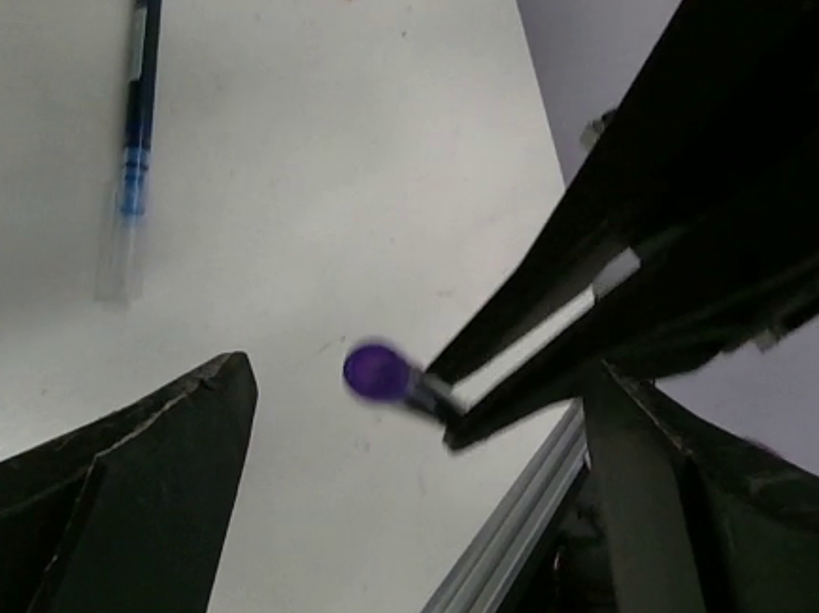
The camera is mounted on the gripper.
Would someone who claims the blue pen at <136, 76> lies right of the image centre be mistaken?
Yes
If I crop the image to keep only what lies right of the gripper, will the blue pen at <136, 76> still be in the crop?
No
